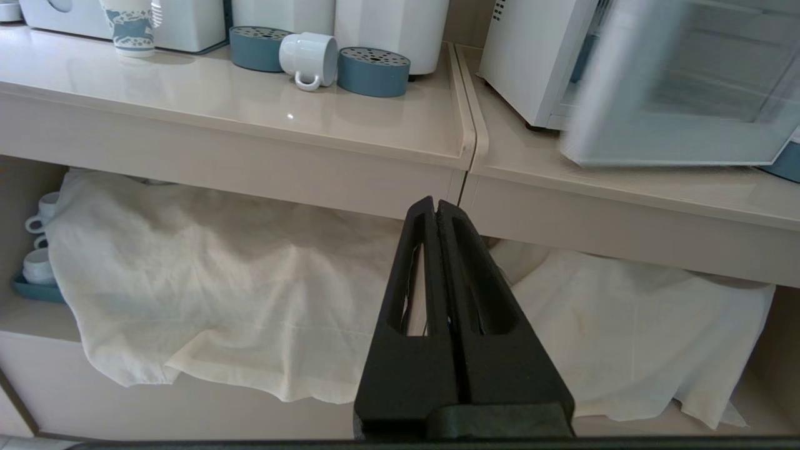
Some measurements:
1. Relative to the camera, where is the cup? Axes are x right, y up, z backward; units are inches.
-5.4, 10.3, -23.8
